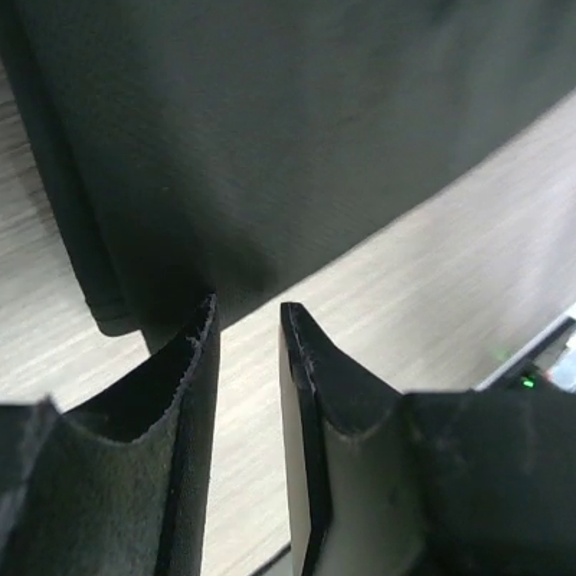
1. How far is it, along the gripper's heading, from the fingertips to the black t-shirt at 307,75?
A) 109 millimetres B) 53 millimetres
B
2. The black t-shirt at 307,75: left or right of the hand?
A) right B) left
A
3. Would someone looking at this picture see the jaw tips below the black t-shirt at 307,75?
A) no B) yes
B
